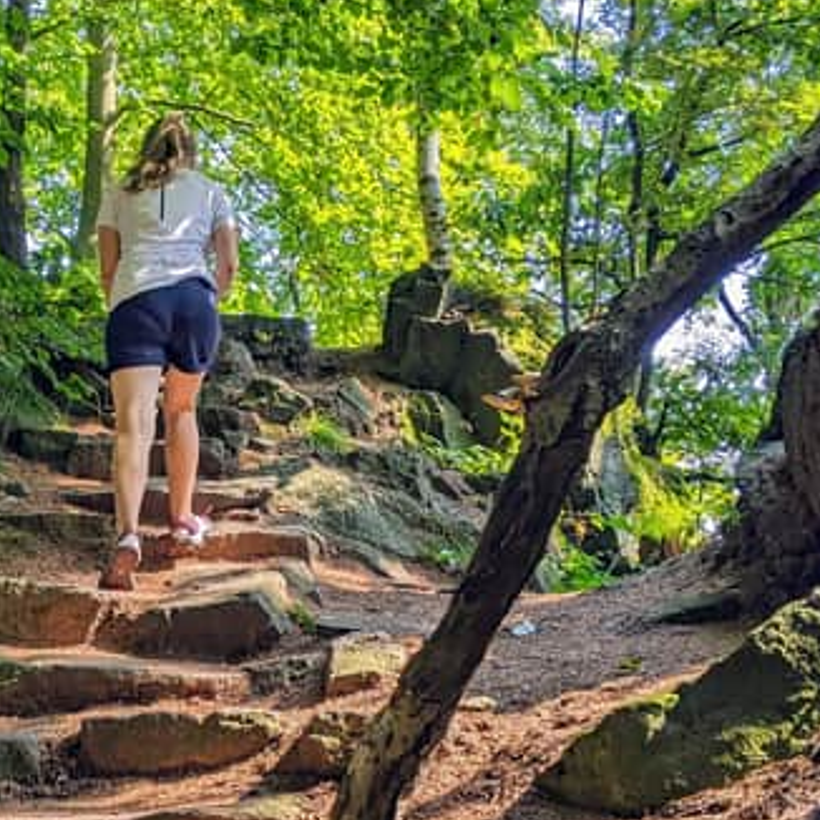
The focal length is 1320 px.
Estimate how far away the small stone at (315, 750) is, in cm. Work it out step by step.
Endpoints: (274, 773), (368, 715)
Physical span ≈ 43.0 cm
Apparent span = √((368 − 274)² + (773 − 715)²) = 110 px
Distance = focal length × physical span / apparent span = 1320 × 43.0 / 110 = 516.0 cm
